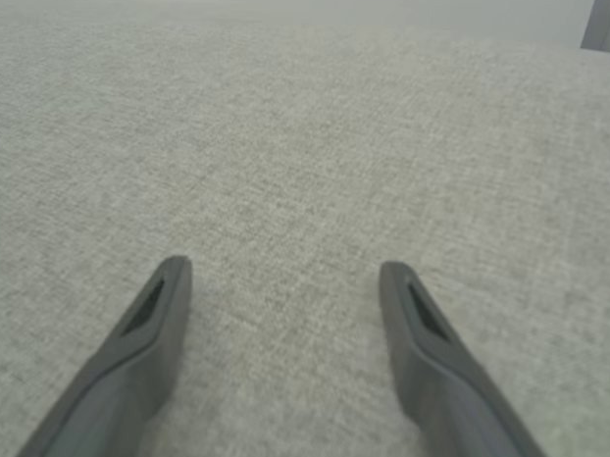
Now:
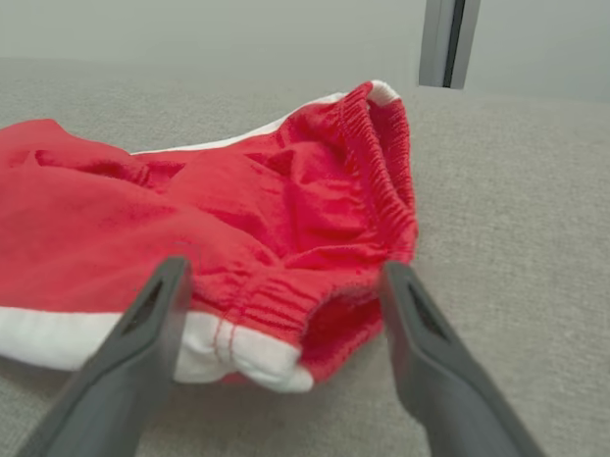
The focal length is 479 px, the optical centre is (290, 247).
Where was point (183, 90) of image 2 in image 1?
[222, 40]
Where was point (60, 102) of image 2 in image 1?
[29, 51]
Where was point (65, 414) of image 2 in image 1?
on the gripper
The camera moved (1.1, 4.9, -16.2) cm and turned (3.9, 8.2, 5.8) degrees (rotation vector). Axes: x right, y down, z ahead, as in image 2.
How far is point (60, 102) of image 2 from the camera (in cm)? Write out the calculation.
Match in image 1: (29, 51)
Lens distortion: small
Corrected for the turn = (29, 51) rotated by (-3.9, -8.2, -5.8) degrees = (-79, 104)
Disparity in x = -79 − 60 = -139 px
Pixels from centre = -79 − 290 = -369 px
Depth = (focal length × move right − pixels from centre × move ahead) ÷ disparity = (479 × 1.1 − (-369) × (-16.2)) ÷ (-139) = (526.9 − 5977.8) ÷ (-139) = -5450.9 ÷ (-139) = 39.2 cm
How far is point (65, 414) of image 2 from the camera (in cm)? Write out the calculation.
Match in image 1: it moves with the camera, so can't triangulate
Depth by eye ≈ 6.9 cm
